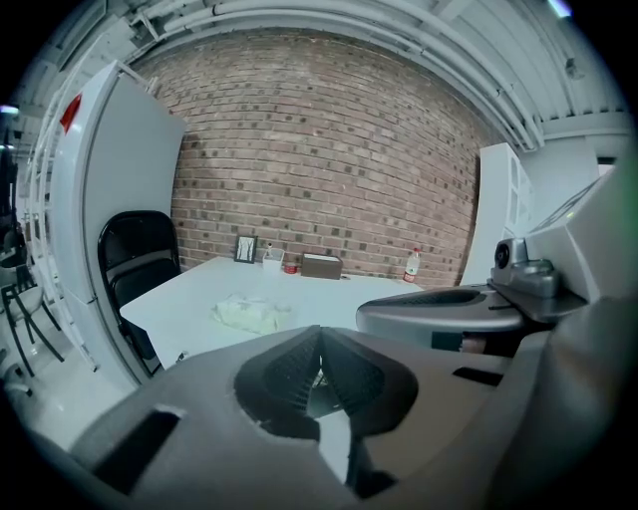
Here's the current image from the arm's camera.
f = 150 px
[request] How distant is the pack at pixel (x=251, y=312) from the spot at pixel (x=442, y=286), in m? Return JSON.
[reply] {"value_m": 1.351}
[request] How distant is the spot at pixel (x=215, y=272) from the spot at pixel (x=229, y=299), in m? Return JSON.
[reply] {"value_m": 0.346}
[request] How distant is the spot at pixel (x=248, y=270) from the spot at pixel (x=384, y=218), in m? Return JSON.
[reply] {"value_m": 0.785}
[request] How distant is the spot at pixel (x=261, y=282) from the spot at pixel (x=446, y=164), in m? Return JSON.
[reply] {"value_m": 1.386}
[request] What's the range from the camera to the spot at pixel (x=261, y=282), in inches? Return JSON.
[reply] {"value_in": 22.9}
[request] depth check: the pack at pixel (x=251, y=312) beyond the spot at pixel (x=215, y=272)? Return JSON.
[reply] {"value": false}
